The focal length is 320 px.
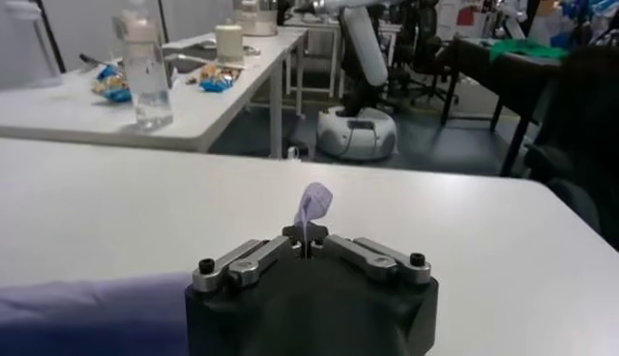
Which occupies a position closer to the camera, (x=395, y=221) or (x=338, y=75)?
(x=395, y=221)

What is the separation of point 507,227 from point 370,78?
1826 millimetres

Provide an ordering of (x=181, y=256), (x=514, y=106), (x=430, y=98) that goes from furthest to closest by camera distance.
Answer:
(x=430, y=98) → (x=514, y=106) → (x=181, y=256)

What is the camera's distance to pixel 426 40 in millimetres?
3338

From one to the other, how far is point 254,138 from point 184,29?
142.6 centimetres

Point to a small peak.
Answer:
[311, 205]

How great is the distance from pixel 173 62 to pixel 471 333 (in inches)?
44.25

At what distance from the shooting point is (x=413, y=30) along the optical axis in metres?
3.44

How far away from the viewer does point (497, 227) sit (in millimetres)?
396

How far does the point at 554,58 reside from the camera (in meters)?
1.86

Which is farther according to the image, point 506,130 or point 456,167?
point 506,130

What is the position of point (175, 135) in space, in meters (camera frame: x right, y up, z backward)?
(-0.257, 0.085, -0.597)

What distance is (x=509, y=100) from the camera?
1948mm

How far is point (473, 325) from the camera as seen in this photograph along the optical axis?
27.7cm

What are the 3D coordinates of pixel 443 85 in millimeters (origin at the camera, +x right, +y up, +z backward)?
(1544, 1136, -3782)

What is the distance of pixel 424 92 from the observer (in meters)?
3.58

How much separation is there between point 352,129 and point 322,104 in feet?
4.55

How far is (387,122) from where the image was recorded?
2.25m
